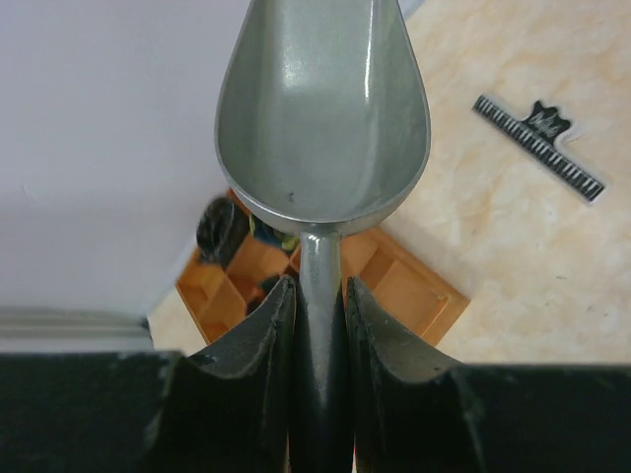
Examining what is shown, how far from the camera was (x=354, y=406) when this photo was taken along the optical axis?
10.9 cm

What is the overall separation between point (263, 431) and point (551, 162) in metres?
0.344

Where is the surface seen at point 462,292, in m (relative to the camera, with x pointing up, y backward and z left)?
(-0.052, -0.362, -0.134)

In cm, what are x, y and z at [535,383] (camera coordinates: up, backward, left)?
(-1.2, -3.2, -1.8)

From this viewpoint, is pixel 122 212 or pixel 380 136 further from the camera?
pixel 122 212

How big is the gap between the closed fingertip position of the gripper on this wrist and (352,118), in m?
0.080

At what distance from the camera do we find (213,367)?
0.068m

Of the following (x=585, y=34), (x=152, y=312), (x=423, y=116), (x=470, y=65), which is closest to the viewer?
(x=423, y=116)

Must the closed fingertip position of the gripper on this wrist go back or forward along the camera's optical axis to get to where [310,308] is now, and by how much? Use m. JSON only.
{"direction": "back", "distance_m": 0.026}

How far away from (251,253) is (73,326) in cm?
40.8

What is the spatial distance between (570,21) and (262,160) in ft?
1.149

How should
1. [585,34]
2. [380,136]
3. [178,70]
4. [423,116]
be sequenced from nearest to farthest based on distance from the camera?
[423,116] → [380,136] → [585,34] → [178,70]

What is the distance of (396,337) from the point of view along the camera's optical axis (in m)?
0.090

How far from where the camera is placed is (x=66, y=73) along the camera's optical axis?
0.391 m

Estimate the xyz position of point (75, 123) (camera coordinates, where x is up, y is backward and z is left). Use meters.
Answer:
(0.129, -0.432, 0.278)

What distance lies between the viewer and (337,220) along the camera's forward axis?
0.129 metres

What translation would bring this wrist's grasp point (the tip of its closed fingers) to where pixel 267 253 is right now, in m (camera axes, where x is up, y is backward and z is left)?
(-0.002, -0.336, 0.067)

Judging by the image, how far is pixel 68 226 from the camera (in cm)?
53.2

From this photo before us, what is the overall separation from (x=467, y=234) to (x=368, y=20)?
0.811 ft

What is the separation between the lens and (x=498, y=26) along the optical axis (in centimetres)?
39.0

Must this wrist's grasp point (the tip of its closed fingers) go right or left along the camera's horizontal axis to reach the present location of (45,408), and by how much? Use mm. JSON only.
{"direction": "left", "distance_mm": 23}

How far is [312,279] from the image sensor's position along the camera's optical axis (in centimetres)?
12.8

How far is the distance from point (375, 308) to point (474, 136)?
1.080 feet

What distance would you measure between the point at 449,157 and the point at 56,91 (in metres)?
0.416

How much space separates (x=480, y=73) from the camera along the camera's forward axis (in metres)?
0.393

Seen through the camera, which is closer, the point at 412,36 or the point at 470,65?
the point at 470,65

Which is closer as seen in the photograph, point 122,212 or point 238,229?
point 238,229
